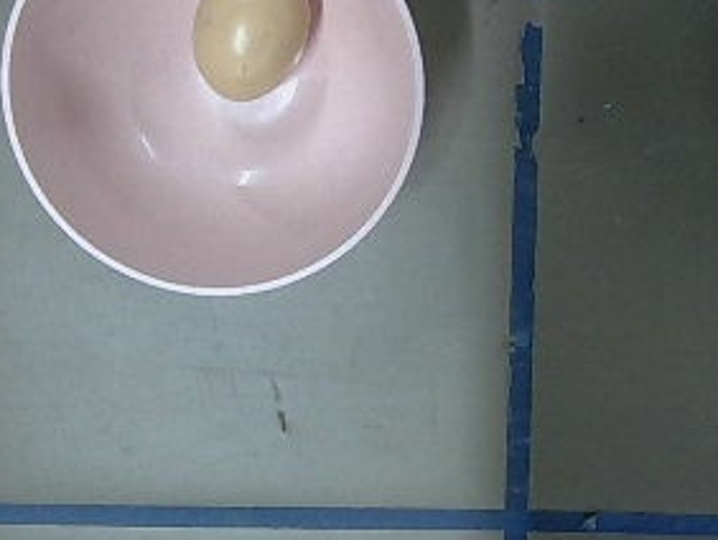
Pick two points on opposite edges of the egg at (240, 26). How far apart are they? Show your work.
Physical size ~ 4.3 cm
Opposite edges: (194, 26), (309, 26)
Size in pixels = 309 - 194 = 115 px
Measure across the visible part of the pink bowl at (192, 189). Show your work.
Physical size ~ 14.8 cm
Opposite edges: (1, 85), (421, 85)
Size in pixels = 421 - 1 = 420 px
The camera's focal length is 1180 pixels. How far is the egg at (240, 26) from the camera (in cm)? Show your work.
Depth = focal length * physical size / size in pixels = 1180 * 4.3 / 115 = 44.1 cm
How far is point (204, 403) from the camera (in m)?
0.506
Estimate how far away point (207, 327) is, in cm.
50.0
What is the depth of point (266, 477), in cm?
51.2
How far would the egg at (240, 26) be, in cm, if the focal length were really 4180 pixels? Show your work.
Depth = focal length * physical size / size in pixels = 4180 * 4.3 / 115 = 156.3 cm
